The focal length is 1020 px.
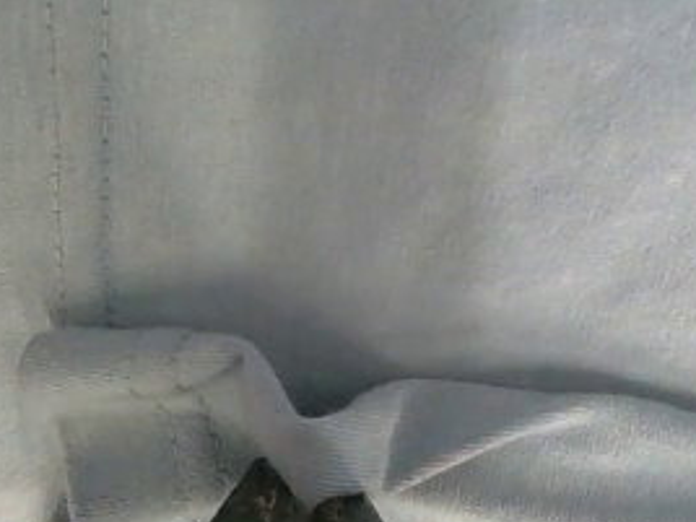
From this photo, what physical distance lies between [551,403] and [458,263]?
2.6 centimetres

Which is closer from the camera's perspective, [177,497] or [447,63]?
[447,63]

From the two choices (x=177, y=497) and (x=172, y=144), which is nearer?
(x=172, y=144)

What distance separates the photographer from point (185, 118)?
0.419 feet

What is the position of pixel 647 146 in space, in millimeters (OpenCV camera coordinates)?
(36, -14, 125)

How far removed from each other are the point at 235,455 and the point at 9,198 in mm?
49

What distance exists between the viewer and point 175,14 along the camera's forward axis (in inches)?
4.79

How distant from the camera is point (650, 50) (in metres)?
0.120

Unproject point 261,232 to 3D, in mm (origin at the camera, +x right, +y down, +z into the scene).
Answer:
(-12, -4, 135)

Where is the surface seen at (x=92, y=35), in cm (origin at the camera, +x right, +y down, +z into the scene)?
(-3.1, -2.7, 12.3)

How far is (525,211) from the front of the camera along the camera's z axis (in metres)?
0.130

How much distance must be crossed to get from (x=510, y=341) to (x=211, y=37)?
56 mm

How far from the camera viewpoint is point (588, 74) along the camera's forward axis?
122 mm

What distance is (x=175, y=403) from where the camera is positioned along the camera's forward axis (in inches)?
5.73

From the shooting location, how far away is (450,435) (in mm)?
145

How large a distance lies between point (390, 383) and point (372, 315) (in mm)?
11

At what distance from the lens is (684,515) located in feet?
0.486

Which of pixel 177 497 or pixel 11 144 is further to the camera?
pixel 177 497

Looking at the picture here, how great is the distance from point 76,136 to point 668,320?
0.081m

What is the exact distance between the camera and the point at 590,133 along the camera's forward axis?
0.409 feet

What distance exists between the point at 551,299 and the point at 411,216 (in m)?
0.022
